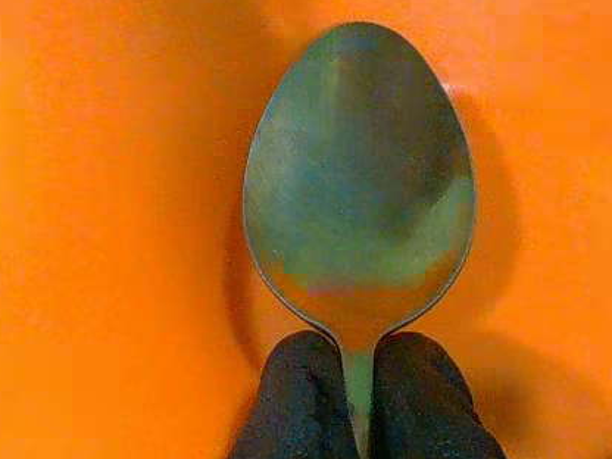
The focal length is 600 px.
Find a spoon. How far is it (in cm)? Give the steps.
Pixel: (358, 209)
Edge pixels: (244, 201), (448, 286)
Size in the image = sqrt((448 - 244)**2 + (286 - 201)**2) = 221 px
Real size ~ 4.1 cm
Distance from the camera = focal length * real size / size in the image = 600 * 4.1 / 221 = 11.1 cm
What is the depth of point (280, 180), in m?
0.108
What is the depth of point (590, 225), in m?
0.136
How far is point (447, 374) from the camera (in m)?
0.082
